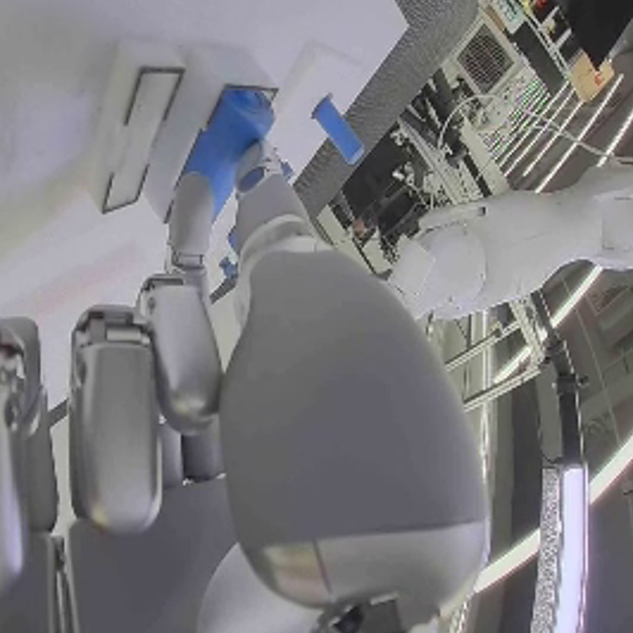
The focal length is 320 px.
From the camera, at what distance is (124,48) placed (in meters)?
0.07

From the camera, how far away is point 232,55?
0.11m

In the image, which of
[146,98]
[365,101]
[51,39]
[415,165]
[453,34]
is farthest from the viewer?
[415,165]

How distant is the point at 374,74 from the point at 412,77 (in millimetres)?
190

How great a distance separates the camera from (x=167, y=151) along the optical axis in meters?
0.11

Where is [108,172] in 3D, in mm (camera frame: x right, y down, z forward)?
(-75, -43, 96)

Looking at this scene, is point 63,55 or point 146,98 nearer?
point 63,55

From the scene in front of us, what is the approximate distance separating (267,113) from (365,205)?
5.779ft

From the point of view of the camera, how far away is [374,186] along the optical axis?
5.722 ft

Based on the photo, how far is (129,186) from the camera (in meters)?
0.11

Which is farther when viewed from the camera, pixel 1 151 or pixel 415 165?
pixel 415 165

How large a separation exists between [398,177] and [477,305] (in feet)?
4.69

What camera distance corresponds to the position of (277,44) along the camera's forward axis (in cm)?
13.6

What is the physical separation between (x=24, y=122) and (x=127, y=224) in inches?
3.48

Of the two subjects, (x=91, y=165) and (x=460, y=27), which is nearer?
(x=91, y=165)

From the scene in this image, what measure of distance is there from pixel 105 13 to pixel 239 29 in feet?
0.20

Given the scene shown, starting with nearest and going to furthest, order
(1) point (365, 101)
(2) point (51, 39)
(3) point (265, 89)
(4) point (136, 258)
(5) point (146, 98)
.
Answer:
(2) point (51, 39) → (5) point (146, 98) → (3) point (265, 89) → (4) point (136, 258) → (1) point (365, 101)

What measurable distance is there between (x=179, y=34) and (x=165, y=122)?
2.7cm

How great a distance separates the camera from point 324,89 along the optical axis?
21.8cm

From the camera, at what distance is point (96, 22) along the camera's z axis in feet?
0.19

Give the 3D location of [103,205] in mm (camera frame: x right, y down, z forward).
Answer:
(-85, -36, 106)

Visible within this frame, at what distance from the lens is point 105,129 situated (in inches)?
3.36

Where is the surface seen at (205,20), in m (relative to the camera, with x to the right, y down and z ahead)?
(-0.036, -0.087, 0.092)
